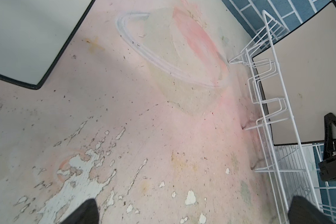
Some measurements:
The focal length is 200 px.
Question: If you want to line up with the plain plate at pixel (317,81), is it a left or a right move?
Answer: right

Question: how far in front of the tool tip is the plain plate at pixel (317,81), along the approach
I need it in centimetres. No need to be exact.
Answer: roughly 28 centimetres

